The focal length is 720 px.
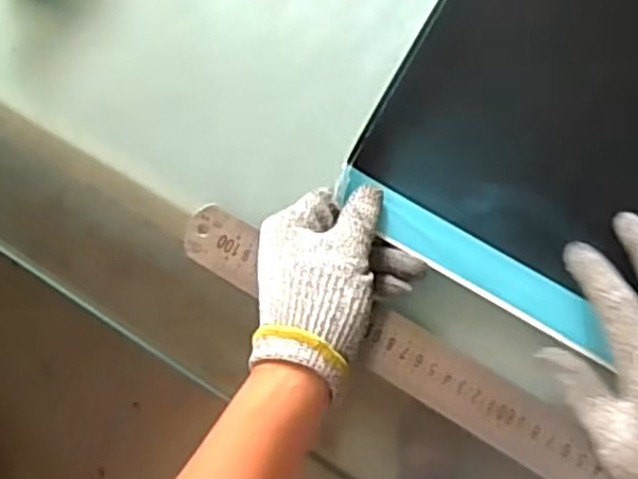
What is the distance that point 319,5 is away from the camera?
0.47 m

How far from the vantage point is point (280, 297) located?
386 millimetres

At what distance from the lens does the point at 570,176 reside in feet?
1.42

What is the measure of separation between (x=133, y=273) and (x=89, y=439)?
0.91m

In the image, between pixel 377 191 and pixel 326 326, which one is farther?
pixel 377 191

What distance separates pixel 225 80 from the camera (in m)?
0.48

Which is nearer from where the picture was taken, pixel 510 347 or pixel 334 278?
pixel 334 278

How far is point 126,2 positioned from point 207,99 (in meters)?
0.10

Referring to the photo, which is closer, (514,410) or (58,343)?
(514,410)

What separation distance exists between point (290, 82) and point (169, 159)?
0.315ft

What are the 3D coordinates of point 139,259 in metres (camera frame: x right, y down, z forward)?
(-0.118, 0.012, 0.484)

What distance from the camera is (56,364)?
1.29 metres

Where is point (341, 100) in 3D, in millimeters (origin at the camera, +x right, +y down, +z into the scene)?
(15, -92, 467)

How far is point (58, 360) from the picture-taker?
1.28m

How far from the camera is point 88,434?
51.01 inches

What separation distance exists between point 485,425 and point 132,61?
334mm

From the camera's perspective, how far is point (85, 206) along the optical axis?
497 mm

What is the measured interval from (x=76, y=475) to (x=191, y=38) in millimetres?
1027

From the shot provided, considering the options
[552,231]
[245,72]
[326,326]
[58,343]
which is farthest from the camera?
[58,343]

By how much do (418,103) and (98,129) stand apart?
22.3 cm

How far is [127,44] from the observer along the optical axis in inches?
19.63

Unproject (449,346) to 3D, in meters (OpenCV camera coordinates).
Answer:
(0.081, 0.065, 0.448)

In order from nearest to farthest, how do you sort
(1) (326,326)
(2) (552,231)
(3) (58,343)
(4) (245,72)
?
(1) (326,326) < (2) (552,231) < (4) (245,72) < (3) (58,343)
